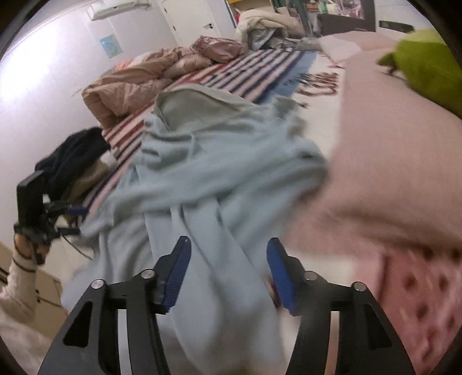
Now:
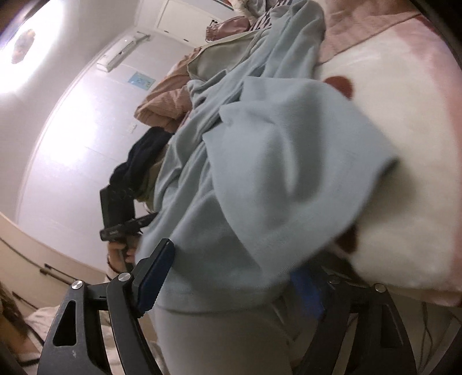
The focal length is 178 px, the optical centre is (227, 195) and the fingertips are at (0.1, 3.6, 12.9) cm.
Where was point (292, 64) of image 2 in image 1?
[264, 228]
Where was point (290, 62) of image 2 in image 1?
[264, 223]
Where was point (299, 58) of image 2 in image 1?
[274, 224]
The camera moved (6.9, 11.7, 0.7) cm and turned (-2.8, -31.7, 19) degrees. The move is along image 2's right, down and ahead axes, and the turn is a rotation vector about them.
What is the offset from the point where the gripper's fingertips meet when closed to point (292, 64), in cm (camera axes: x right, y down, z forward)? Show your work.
Same point in image 1: (264, 228)
Lens distortion: too large to triangulate
Depth: about 11.9 cm
Right of the camera: about 5.9 cm
Down from the camera: about -11.8 cm
From the fingertips = (right, down, depth) - fingertips = (5.9, -11.8, 11.9) - (0.1, 3.6, 12.9) = (5.8, -15.4, -1.0) cm
If I closed now, would that point be between the fingertips? no
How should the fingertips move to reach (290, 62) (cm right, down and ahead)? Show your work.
Same point in image 1: (264, 223)
Lens distortion: too large to triangulate
Depth: about 12.0 cm
Right of the camera: about 5.8 cm
Down from the camera: about -12.1 cm
From the fingertips = (right, down, depth) - fingertips = (5.8, -12.1, 12.0) - (0.1, 3.6, 12.9) = (5.7, -15.7, -0.9) cm
If I closed now, would that point be between the fingertips? no
